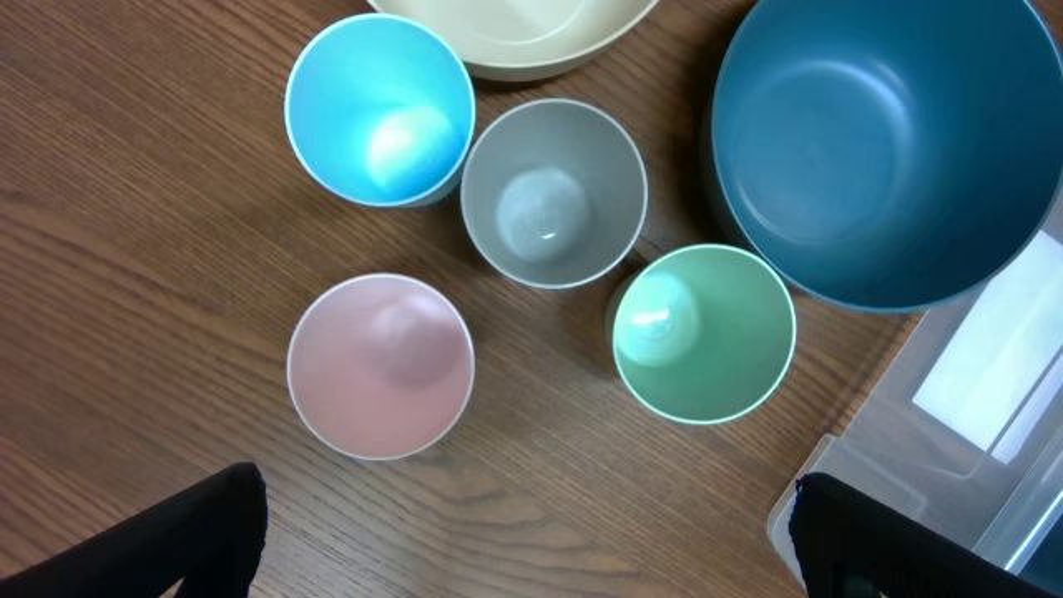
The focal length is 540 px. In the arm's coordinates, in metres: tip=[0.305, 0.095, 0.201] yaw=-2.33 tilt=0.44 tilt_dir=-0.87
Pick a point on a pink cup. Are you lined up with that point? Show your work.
Pink cup: at (382, 364)
Spot straight below the gripper: (513, 352)
Gap right in the image ~ -0.071 m
Gap up in the image ~ -0.007 m
Image right, in the arm's axes = (cos(yaw), sin(yaw)) = (cos(-2.33), sin(-2.33)) = (-0.688, -0.725)
Image up, in the arm's axes = (-sin(yaw), cos(yaw)) = (0.725, -0.688)
Move = gap right * image right + gap up * image up = -0.071 * (-0.688, -0.725) + (-0.007) * (0.725, -0.688) = (0.044, 0.056) m
Target = tip + move = (0.305, 0.095) + (0.044, 0.056) = (0.349, 0.151) m
Distance to move = sqrt(0.044**2 + 0.056**2) = 0.071 m
Lined up (within 0.02 m)? 0.071 >= 0.02, so no
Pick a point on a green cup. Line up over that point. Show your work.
Green cup: at (700, 318)
Spot straight below the gripper: (513, 352)
Gap right in the image ~ 0.106 m
Gap up in the image ~ 0.021 m
Image right, in the arm's axes = (cos(yaw), sin(yaw)) = (cos(-2.33), sin(-2.33)) = (-0.688, -0.725)
Image up, in the arm's axes = (-sin(yaw), cos(yaw)) = (0.725, -0.688)
Move = gap right * image right + gap up * image up = 0.106 * (-0.688, -0.725) + 0.021 * (0.725, -0.688) = (-0.058, -0.091) m
Target = tip + move = (0.305, 0.095) + (-0.058, -0.091) = (0.247, 0.004) m
Distance to move = sqrt((-0.058)**2 + (-0.091)**2) = 0.108 m
Already lined up (within 0.02 m)? 0.108 >= 0.02, so no
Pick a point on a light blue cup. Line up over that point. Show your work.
Light blue cup: at (377, 98)
Spot straight below the gripper: (513, 352)
Gap right in the image ~ -0.071 m
Gap up in the image ~ 0.133 m
Image right, in the arm's axes = (cos(yaw), sin(yaw)) = (cos(-2.33), sin(-2.33)) = (-0.688, -0.725)
Image up, in the arm's axes = (-sin(yaw), cos(yaw)) = (0.725, -0.688)
Move = gap right * image right + gap up * image up = -0.071 * (-0.688, -0.725) + 0.133 * (0.725, -0.688) = (0.145, -0.040) m
Target = tip + move = (0.305, 0.095) + (0.145, -0.040) = (0.450, 0.055) m
Distance to move = sqrt(0.145**2 + (-0.040)**2) = 0.150 m
Already lined up (within 0.02 m)? 0.150 >= 0.02, so no
